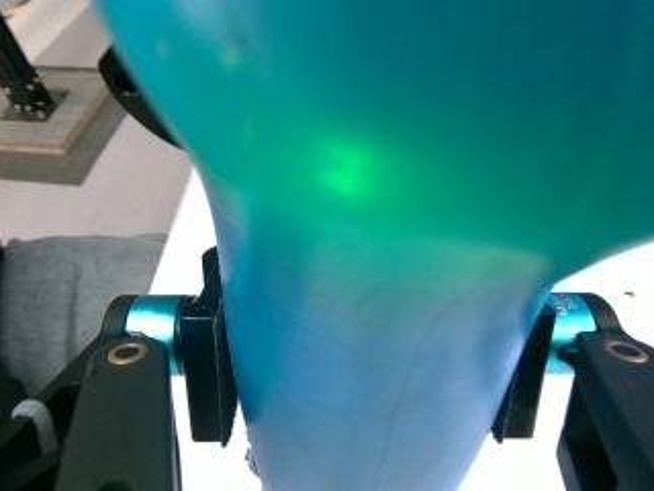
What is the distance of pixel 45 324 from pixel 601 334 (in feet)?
1.212

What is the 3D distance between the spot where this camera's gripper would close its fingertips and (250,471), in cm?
12.1

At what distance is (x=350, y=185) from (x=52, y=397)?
0.057 m

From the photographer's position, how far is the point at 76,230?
1164 millimetres

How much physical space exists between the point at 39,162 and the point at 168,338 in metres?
1.562

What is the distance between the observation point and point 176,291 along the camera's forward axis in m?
0.242

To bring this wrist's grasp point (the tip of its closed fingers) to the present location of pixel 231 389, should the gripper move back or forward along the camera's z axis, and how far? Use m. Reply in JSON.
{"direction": "back", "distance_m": 0.025}

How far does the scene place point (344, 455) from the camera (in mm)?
77

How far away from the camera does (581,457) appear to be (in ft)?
0.237

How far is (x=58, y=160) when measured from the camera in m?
1.344

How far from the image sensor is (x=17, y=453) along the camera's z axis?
0.192 feet

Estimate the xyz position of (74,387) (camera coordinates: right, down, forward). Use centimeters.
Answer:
(-4.0, 2.3, 6.8)

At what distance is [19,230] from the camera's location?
116.5 cm

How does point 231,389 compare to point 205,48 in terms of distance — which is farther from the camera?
point 231,389

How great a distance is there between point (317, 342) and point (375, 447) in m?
0.027

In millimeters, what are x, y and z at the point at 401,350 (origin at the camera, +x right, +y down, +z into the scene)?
(10, 14, 62)

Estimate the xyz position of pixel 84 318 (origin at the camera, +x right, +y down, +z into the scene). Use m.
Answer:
(-0.196, 0.059, 0.346)

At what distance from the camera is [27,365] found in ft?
1.030

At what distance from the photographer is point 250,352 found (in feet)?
0.232

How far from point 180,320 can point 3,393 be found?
0.279 metres

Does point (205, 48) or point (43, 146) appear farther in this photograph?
point (43, 146)

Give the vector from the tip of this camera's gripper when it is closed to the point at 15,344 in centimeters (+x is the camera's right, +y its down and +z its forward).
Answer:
(-23.4, 6.7, 20.2)

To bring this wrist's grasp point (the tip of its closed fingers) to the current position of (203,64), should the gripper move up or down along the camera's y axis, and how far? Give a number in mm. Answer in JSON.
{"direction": "up", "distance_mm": 25}

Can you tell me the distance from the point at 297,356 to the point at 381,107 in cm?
3.7

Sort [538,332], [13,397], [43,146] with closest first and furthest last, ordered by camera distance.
[538,332] < [13,397] < [43,146]

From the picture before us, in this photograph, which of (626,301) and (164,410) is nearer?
(164,410)

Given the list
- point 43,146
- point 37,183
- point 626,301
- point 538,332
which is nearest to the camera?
point 538,332
